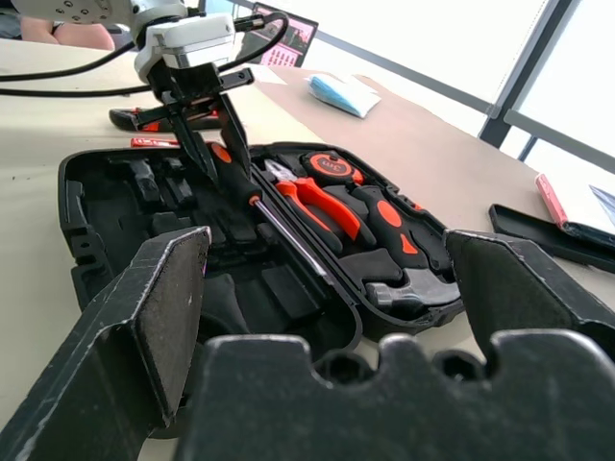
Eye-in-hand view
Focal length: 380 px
(1) Distance of the spot at pixel (417, 124) from the lens in cm?
Solution: Close to 72.3 cm.
(2) Along the viewing direction, how far away is the spot at pixel (475, 102) in cm?
Solution: 94.1 cm.
(3) The spot at pixel (349, 91) — depth in cm?
Solution: Looks like 73.2 cm.
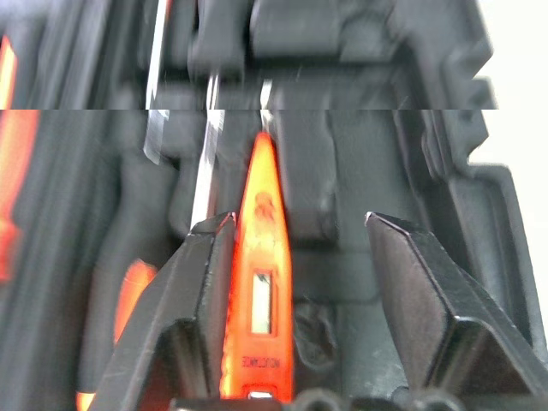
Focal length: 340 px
(4) Distance of the spot at pixel (521, 247) from the lens in cm?
Solution: Close to 8.9 cm.
(5) Along the viewing direction, how far away is the spot at pixel (24, 282) in cm?
Solution: 10.0 cm.
(6) The spot at pixel (52, 306) — depth in cm?
Solution: Looks like 9.9 cm.
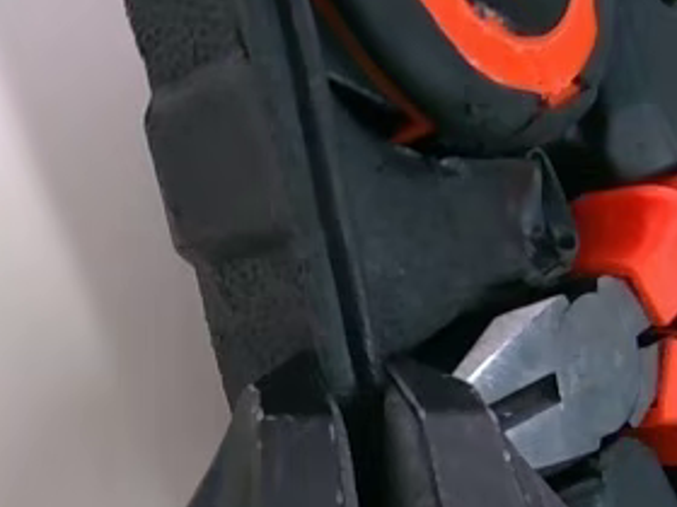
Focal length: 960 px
(7) Distance of the spot at pixel (654, 162) from the lens in cm?
Solution: Close to 14.2 cm.
(8) Along the viewing direction, how far away is the spot at pixel (250, 76) in cm?
Solution: 9.4 cm.
(9) The spot at pixel (579, 298) — depth in cm?
Solution: Looks like 12.3 cm.
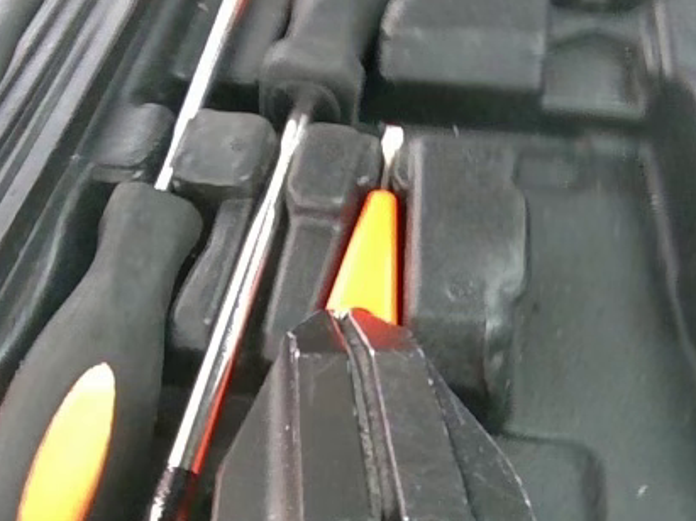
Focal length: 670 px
(10) Distance of the spot at pixel (102, 109) from the lens in cm?
Solution: Close to 13.5 cm.
(11) Along the viewing direction, how far away is the spot at pixel (48, 354) in cm?
Solution: 9.7 cm.
(12) The spot at pixel (241, 154) — depth in cm?
Solution: Looks like 12.6 cm.
